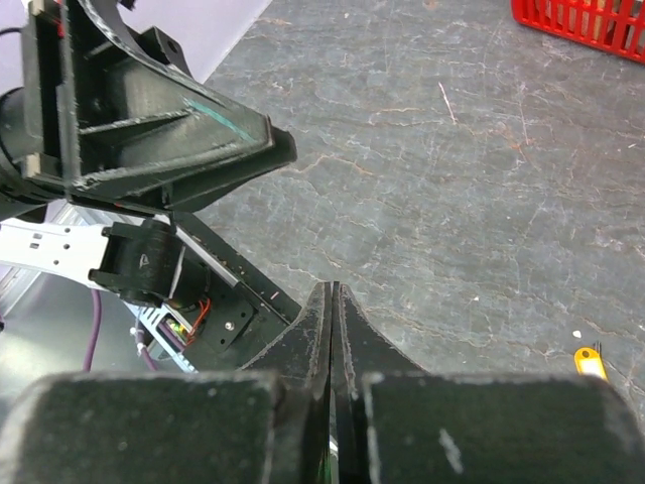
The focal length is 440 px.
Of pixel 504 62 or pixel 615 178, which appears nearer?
pixel 615 178

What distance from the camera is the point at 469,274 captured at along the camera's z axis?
1.511ft

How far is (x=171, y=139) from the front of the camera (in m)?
0.185

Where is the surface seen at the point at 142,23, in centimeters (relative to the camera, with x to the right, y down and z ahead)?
(-27.0, -32.8, 65.8)

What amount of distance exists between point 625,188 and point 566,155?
0.067 meters

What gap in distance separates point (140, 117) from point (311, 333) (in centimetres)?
13.3

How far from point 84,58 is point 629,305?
18.41 inches

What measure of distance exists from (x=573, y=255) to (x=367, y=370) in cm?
43.1

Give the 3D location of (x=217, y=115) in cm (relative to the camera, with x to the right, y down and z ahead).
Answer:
(-4.3, -5.1, 17.8)

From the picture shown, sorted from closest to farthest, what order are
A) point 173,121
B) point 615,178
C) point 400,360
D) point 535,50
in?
point 400,360 → point 173,121 → point 615,178 → point 535,50

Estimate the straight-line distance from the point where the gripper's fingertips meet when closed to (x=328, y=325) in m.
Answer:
0.045

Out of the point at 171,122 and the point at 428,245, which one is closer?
the point at 171,122

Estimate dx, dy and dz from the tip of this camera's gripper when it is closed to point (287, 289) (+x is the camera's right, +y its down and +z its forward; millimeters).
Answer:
(-45, 40, 383)

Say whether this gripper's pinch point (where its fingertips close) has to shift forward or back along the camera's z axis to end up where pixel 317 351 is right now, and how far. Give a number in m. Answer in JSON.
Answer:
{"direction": "back", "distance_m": 0.061}

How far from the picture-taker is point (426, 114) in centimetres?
54.5

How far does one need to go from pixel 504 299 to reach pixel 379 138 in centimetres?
25.3

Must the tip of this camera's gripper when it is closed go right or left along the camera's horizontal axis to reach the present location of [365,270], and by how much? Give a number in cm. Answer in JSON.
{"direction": "right", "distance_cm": 4.7}

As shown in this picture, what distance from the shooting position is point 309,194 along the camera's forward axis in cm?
56.7

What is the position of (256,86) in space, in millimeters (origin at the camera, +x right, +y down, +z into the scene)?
(-100, -237, 665)

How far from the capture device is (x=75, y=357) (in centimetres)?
61.2

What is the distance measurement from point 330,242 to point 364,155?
122 millimetres

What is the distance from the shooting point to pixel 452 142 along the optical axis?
1.704 feet

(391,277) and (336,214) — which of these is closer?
(391,277)

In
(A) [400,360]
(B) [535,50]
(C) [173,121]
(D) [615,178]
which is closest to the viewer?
(A) [400,360]

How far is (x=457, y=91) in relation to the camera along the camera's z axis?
0.540 metres

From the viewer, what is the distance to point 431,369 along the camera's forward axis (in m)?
0.442

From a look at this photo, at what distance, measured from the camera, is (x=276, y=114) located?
63.2 cm
